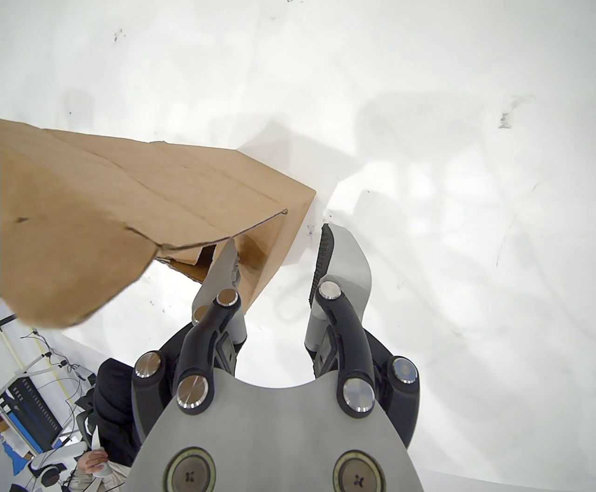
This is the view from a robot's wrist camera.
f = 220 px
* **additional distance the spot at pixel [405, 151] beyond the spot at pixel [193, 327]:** 2.7 inches.
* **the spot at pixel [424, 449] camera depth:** 8.7 inches.
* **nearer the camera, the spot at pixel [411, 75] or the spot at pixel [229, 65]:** The spot at pixel [411, 75].
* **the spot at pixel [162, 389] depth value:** 2.7 inches.
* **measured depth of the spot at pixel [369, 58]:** 5.4 inches.
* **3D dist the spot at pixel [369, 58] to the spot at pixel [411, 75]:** 1.2 inches.
